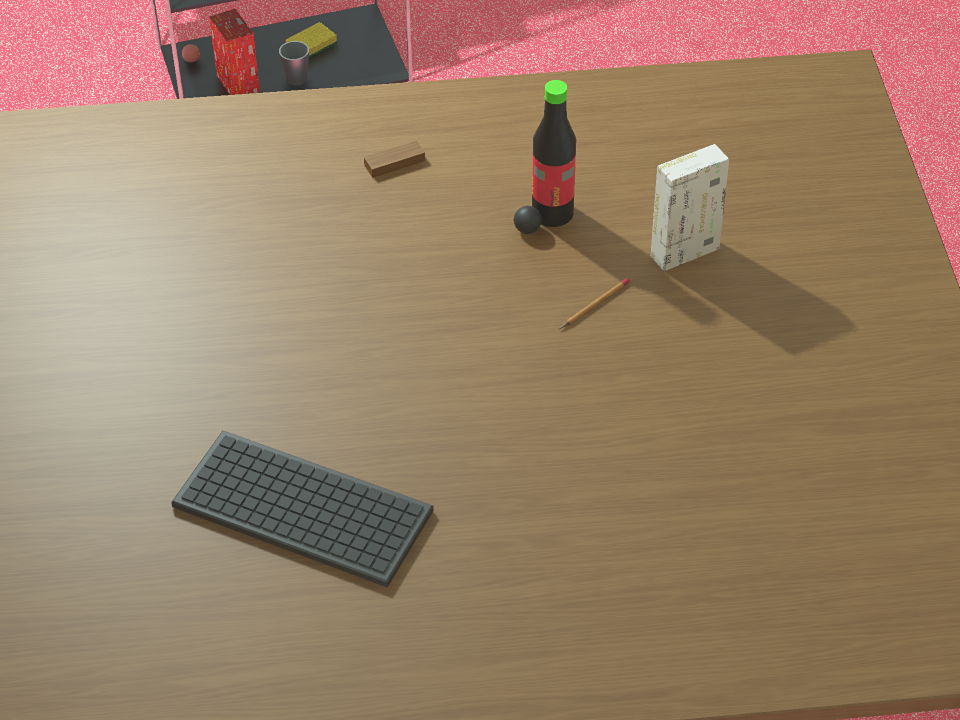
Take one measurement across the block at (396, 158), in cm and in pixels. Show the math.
Real size ≈ 8.8 cm
Endpoints: (366, 168), (422, 150)
Apparent size = sqrt((422 - 366)^2 + (168 - 150)^2) = 59 px
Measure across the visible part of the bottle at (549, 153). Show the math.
Real size ≈ 5.8 cm
Endpoints: (533, 153), (575, 153)
Apparent size = 575 - 533 = 42 px
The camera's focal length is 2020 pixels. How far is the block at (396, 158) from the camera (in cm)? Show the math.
Distance from the camera = focal length * real size / apparent size = 2020 * 8.8 / 59 = 301.3 cm
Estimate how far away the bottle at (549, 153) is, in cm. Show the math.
Distance from the camera = focal length * real size / apparent size = 2020 * 5.8 / 42 = 279.0 cm
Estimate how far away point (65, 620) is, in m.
2.411
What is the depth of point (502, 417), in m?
2.624
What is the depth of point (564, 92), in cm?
271.1
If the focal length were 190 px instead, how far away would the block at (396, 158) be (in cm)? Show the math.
Distance from the camera = focal length * real size / apparent size = 190 * 8.8 / 59 = 28.3 cm
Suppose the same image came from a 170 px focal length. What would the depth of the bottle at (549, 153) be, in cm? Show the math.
Distance from the camera = focal length * real size / apparent size = 170 * 5.8 / 42 = 23.5 cm
